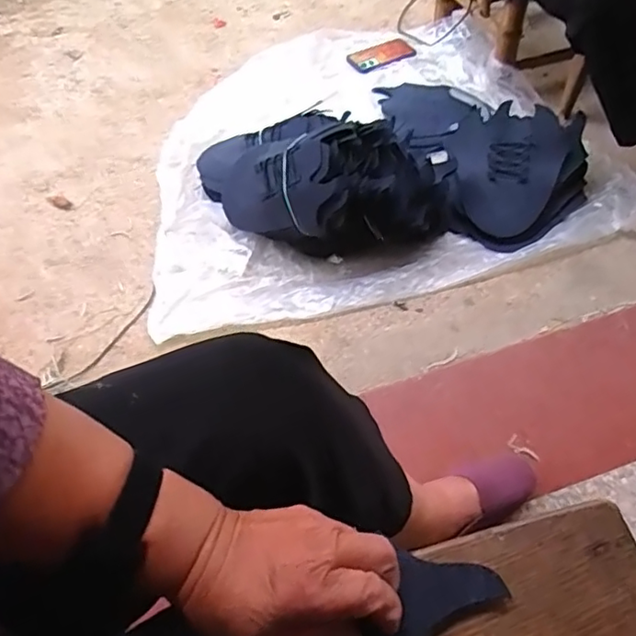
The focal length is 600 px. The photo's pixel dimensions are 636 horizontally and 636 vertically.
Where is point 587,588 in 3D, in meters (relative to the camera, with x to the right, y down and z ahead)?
(0.165, 0.166, 0.367)

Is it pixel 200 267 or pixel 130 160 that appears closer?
pixel 200 267

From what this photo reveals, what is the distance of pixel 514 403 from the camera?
0.866 m

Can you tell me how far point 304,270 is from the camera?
101.4cm

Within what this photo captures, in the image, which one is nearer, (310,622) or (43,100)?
(310,622)

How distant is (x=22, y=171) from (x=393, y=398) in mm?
865

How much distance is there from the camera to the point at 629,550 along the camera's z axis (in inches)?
14.93

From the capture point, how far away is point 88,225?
1.088 meters

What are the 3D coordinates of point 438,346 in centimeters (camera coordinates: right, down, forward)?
(18.6, 4.3, 92.3)

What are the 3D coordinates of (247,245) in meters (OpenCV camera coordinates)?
(-0.122, -0.125, 1.038)

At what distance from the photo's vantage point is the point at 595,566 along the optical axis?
0.373 metres

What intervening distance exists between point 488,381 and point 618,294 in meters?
0.293

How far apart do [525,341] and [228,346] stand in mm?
605

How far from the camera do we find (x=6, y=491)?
0.277 metres

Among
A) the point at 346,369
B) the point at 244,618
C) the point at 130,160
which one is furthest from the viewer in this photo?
the point at 130,160

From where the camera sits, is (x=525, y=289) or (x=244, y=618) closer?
(x=244, y=618)

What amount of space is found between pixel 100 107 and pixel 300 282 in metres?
0.645

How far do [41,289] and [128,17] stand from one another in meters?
0.797

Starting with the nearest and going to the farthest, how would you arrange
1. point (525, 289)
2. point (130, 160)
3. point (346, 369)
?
point (346, 369)
point (525, 289)
point (130, 160)

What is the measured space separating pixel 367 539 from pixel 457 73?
48.42 inches

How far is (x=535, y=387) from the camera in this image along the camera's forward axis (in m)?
0.878

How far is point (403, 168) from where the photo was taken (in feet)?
3.191

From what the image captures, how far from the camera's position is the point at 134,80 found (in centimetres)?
131.6
